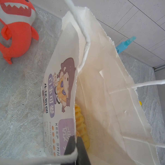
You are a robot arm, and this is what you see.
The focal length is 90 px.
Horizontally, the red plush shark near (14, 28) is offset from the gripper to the left.
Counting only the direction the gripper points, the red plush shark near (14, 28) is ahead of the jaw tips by 27.4 centimeters.
